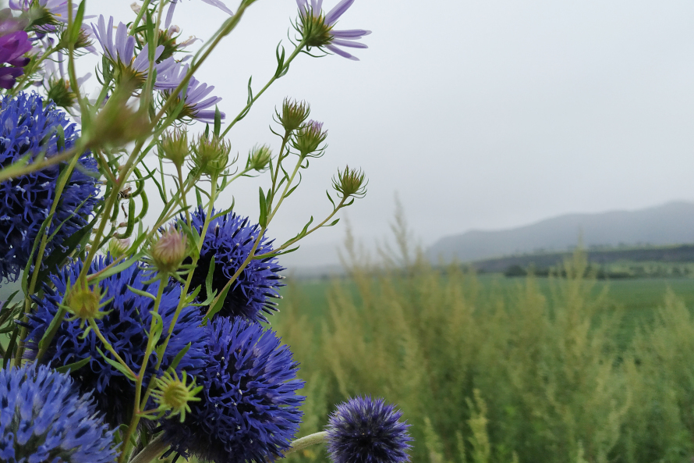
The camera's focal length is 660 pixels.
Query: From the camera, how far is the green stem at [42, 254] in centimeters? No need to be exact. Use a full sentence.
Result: Along the camera's viewing axis, the green stem at [42, 254] is 17cm out.
